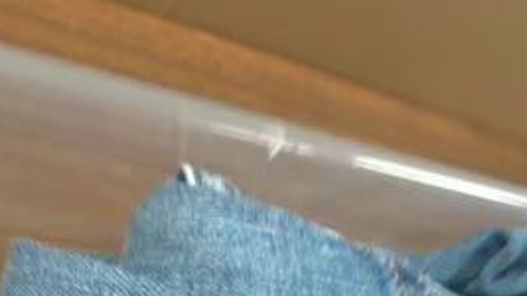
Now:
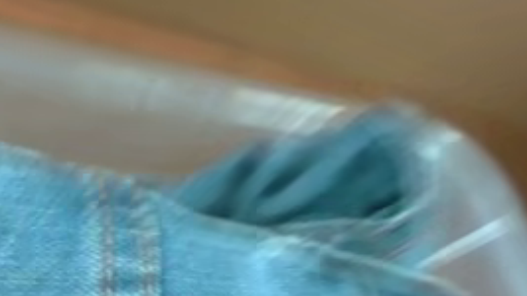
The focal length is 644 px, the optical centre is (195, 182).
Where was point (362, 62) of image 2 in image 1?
out of view
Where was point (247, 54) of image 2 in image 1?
[420, 108]
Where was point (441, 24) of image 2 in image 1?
out of view
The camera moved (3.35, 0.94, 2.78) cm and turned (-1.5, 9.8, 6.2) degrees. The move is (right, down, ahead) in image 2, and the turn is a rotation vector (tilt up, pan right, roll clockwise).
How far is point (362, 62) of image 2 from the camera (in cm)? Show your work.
Same point in image 1: out of view, so can't triangulate
Depth ≈ 44.2 cm
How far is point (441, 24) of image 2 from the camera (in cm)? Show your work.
Same point in image 1: out of view, so can't triangulate
Depth ≈ 42.1 cm
